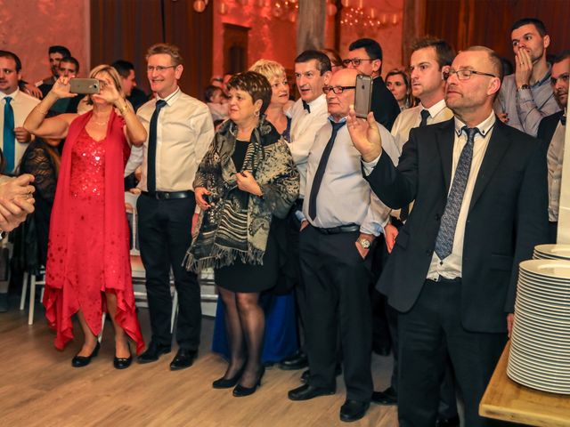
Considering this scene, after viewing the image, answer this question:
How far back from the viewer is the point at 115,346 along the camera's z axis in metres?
4.49

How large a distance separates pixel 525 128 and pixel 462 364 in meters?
1.53

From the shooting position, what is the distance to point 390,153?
3.38 meters

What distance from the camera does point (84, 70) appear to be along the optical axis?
8.93m

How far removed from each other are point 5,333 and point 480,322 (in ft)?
10.9

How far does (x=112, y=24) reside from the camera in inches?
362

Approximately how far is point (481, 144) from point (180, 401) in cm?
202

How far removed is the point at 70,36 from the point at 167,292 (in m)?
5.34

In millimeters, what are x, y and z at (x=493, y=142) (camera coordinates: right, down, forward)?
(715, -242, 2498)

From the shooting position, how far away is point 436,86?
3404 millimetres

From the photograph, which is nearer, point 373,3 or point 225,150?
point 225,150

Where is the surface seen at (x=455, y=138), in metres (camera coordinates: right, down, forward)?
(0.61, -0.27, 2.62)

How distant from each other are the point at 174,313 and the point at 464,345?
2.49m

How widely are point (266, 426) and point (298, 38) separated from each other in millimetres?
4409

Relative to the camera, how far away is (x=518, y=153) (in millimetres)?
2463

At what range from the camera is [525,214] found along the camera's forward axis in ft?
8.02

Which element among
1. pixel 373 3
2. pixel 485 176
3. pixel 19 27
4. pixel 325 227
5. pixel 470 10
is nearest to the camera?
pixel 485 176

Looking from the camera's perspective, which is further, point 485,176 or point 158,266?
point 158,266

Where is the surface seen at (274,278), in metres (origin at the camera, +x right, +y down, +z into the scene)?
(-0.05, 0.34, 3.76)

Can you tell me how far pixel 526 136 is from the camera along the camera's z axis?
2.50 meters

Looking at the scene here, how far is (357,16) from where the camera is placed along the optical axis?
43.0ft

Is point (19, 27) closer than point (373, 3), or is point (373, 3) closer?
point (19, 27)

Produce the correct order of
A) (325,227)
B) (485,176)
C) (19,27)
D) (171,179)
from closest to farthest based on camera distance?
(485,176), (325,227), (171,179), (19,27)
